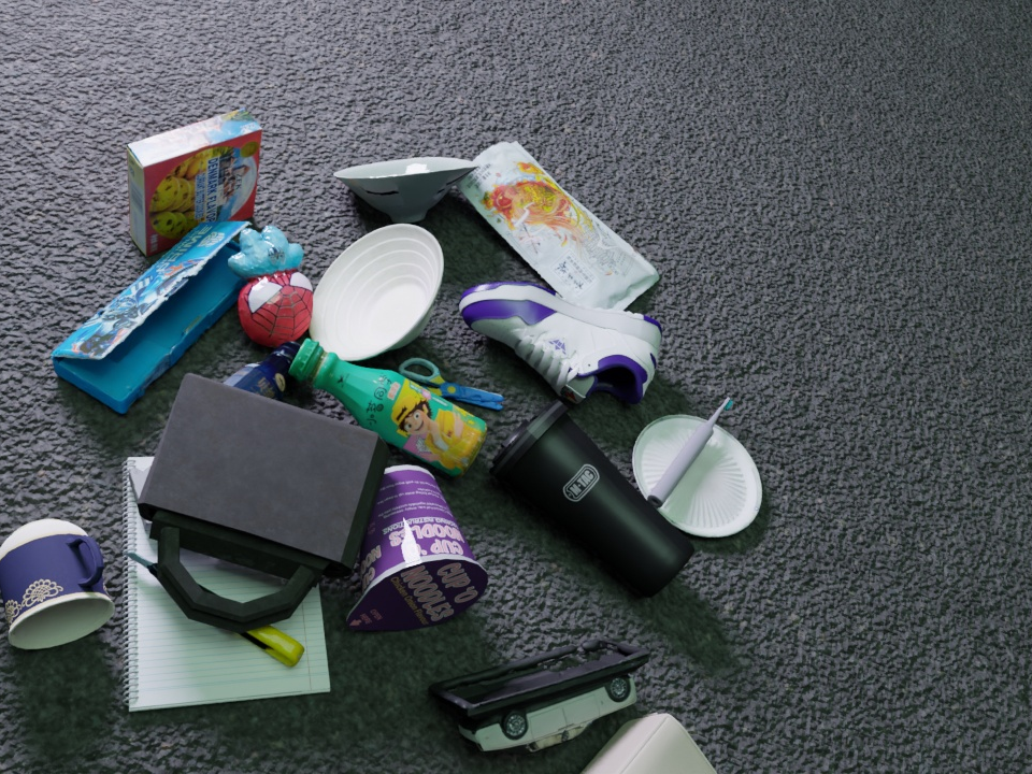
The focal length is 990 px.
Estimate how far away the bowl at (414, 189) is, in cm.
121.0
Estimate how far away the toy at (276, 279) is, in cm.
106.9
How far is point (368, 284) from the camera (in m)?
1.06
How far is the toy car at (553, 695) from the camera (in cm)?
90.4
